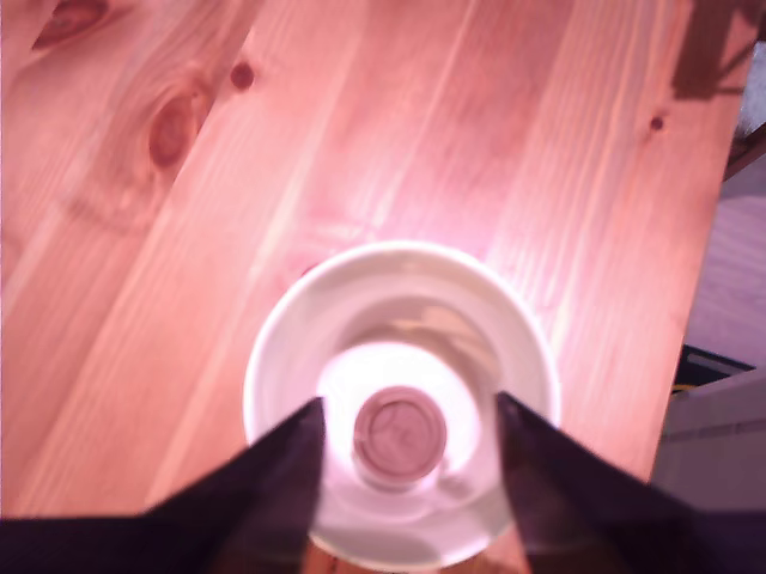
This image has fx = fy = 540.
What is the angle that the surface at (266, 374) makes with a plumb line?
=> 5°
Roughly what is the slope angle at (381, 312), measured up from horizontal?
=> 83°
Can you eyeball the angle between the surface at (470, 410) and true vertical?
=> 89°
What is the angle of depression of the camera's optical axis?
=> 77°
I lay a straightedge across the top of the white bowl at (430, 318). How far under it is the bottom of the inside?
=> 7.8 centimetres
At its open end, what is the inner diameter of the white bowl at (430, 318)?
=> 7.6 centimetres
